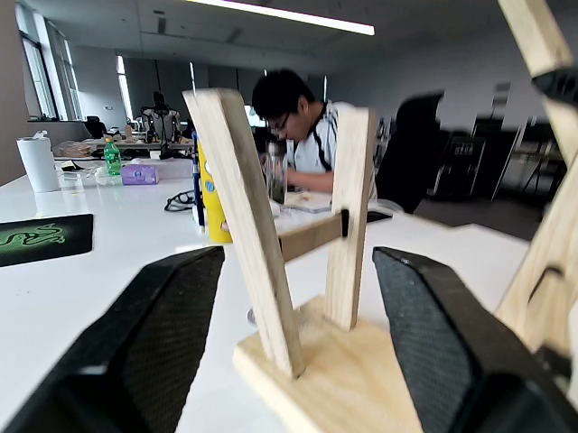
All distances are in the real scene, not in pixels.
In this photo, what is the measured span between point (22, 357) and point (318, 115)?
1065mm

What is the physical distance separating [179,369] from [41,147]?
3.677 feet

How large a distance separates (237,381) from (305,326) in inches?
3.25

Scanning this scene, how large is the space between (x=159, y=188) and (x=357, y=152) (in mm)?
935

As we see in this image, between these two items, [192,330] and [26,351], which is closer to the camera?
[192,330]

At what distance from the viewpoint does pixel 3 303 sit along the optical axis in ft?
1.140

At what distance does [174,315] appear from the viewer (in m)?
0.066

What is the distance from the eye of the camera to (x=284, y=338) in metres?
0.214

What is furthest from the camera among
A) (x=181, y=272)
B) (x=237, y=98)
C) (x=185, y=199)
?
(x=185, y=199)

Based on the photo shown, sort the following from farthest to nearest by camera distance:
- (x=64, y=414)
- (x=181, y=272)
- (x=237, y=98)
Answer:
(x=237, y=98)
(x=181, y=272)
(x=64, y=414)

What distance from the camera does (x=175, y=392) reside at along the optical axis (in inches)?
2.62

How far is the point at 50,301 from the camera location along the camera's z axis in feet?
1.167

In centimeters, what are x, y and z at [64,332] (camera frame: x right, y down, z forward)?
(-25.7, 10.8, 30.4)

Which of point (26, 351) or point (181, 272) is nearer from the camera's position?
point (181, 272)

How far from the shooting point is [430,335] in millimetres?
61

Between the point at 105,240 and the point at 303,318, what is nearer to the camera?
the point at 303,318

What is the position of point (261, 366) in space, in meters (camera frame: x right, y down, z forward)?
(-0.029, 0.114, 0.237)

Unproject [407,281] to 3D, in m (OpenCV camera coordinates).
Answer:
(0.030, 0.012, 0.073)

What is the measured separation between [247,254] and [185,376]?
12.7 centimetres

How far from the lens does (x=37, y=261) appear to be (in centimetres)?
46.0

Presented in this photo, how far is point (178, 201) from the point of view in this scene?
0.812 meters

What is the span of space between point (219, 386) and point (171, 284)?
0.223 metres

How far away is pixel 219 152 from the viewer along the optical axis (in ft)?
0.533
